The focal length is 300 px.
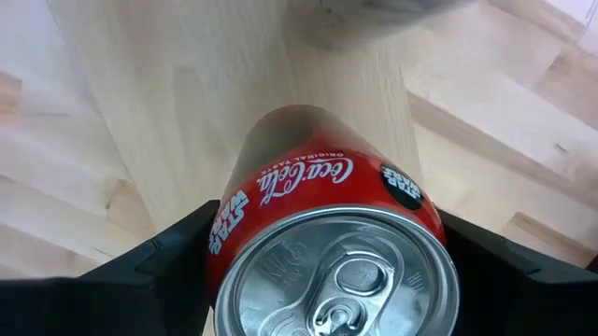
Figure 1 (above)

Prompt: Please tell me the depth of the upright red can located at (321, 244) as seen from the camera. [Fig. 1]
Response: 2.5 inches

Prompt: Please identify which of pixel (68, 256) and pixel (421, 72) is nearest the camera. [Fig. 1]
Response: pixel (421, 72)

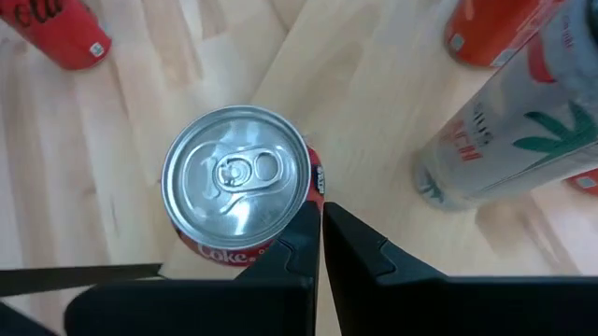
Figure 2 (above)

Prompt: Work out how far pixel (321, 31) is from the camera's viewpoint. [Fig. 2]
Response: 11.0 inches

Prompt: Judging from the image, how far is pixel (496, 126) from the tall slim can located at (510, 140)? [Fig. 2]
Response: 0.3 inches

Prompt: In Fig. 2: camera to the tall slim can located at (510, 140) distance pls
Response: 4.9 inches

